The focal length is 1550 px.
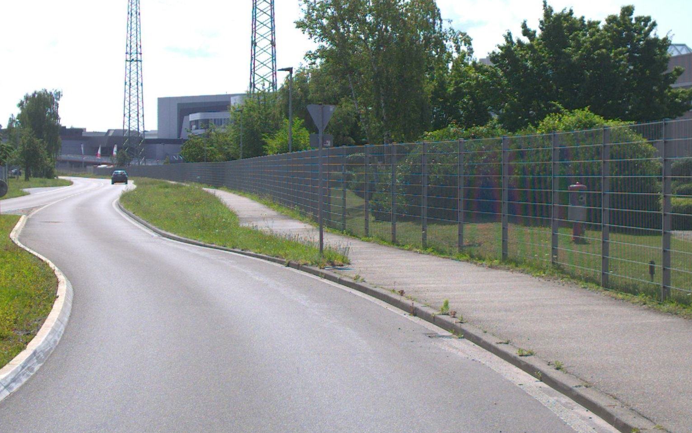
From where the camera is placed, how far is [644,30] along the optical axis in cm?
6716

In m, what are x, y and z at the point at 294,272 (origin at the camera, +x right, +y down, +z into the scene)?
(-0.84, 0.92, 25.43)

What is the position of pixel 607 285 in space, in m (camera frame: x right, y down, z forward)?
(3.38, 0.89, 20.18)

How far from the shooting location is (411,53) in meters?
48.0

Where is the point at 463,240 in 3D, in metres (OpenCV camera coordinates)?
(2.46, 0.50, 32.53)

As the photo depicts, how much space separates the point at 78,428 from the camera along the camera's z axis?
975 centimetres

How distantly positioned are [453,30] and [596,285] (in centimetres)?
2839

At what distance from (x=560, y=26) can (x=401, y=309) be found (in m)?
48.3

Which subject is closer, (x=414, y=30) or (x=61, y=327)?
(x=61, y=327)

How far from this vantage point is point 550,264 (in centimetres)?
2295

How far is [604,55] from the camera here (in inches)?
2564

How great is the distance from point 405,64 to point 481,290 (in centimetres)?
2760

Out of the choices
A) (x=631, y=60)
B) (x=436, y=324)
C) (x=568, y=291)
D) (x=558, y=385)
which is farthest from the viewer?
(x=631, y=60)

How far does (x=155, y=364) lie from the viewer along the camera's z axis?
43.1 feet

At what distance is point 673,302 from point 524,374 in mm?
5103

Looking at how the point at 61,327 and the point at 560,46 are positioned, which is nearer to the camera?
the point at 61,327

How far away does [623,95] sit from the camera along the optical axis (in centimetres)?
6492

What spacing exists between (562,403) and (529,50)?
55411 millimetres

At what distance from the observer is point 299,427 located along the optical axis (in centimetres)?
995

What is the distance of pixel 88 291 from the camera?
68.1 ft

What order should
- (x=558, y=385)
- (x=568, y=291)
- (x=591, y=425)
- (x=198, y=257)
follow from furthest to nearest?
(x=198, y=257)
(x=568, y=291)
(x=558, y=385)
(x=591, y=425)

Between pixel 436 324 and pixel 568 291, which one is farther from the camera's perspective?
pixel 568 291

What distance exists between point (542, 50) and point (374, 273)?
1669 inches
